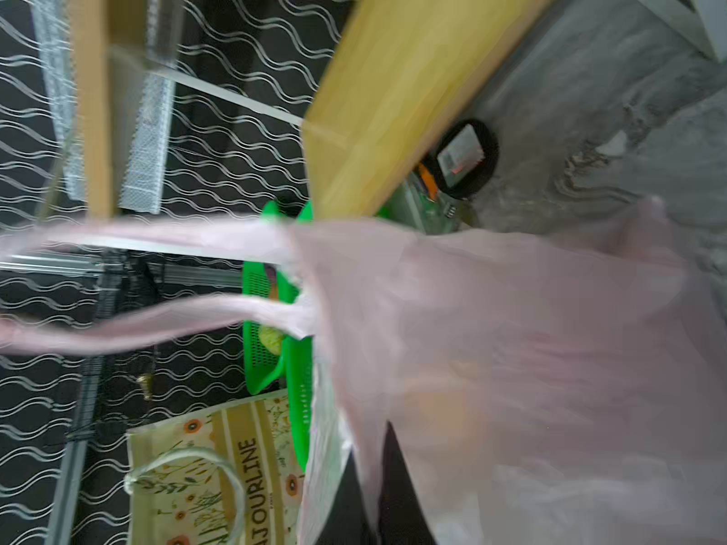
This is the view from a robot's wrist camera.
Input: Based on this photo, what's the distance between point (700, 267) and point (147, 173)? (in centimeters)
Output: Around 59.8 cm
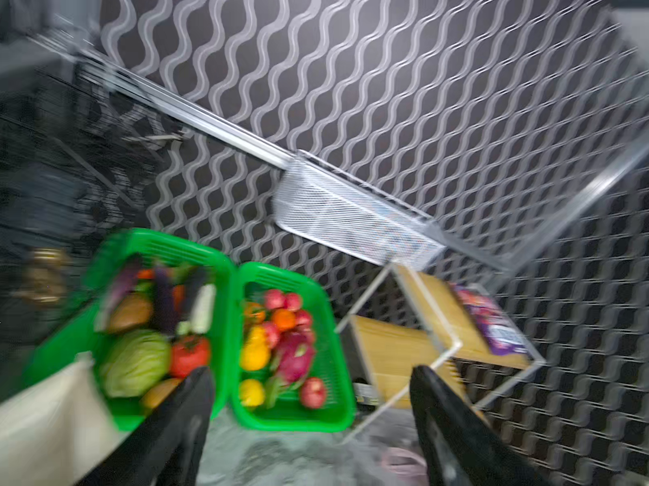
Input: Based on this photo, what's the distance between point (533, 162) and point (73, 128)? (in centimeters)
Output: Around 100.9 cm
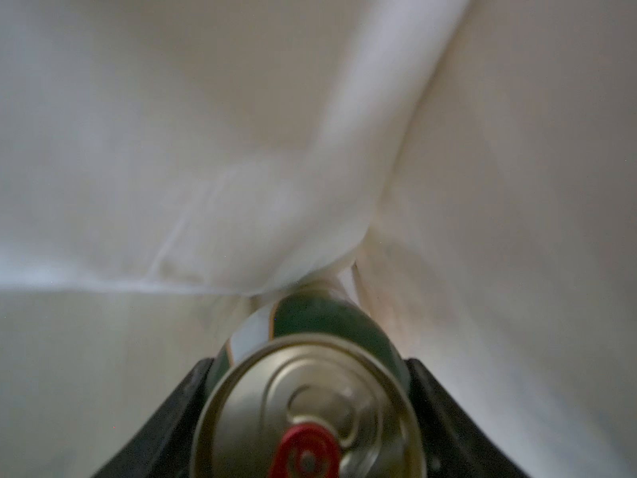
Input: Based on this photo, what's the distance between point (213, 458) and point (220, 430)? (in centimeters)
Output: Around 0.6 cm
